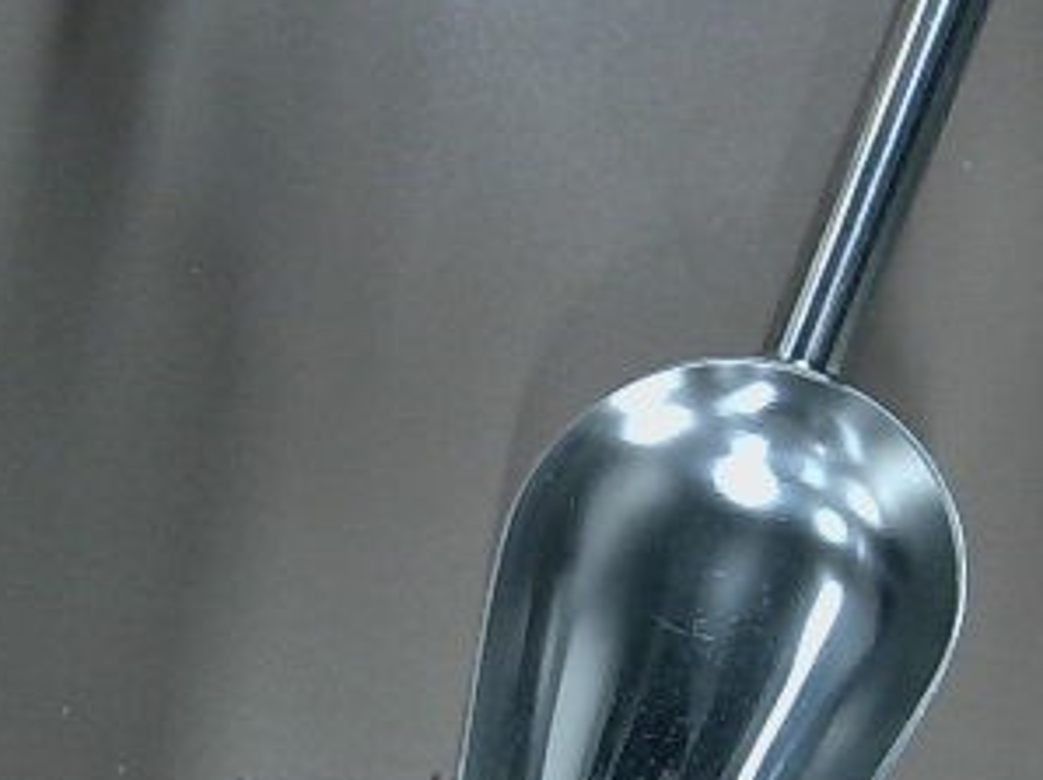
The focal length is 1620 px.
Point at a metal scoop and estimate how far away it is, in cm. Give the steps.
Pixel: (726, 596)
Edges: (634, 382), (965, 580)
Size in the image = √((965 − 634)² + (580 − 382)²) = 386 px
Actual size ≈ 8.0 cm
Distance from the camera = focal length × actual size ÷ size in the image = 1620 × 8.0 ÷ 386 = 33.6 cm
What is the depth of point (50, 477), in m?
0.38
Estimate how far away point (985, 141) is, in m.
0.38
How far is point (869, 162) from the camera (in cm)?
33.4
